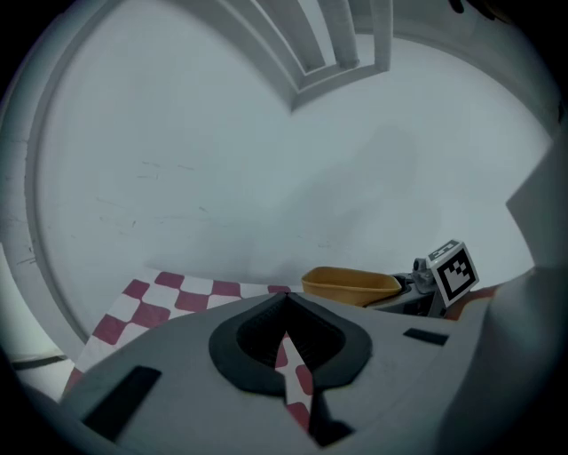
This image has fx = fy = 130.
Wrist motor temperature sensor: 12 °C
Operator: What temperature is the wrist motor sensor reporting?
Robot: 12 °C
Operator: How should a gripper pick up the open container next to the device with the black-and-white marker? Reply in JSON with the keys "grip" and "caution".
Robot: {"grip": "Hold it gently by the rim or opposite sides", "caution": "Keep it level in case there is something inside, and avoid bumping the device beside it"}
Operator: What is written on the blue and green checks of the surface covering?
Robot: The checks are dark red and white, not blue and green, and no writing can be seen on them.
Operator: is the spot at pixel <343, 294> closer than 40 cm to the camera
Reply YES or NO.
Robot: YES.
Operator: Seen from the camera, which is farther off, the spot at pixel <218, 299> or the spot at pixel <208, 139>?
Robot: The spot at pixel <208, 139>.
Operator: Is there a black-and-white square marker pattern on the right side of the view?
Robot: Yes, there is.
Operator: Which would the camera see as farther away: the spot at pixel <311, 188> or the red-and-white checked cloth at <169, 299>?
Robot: The spot at pixel <311, 188>.
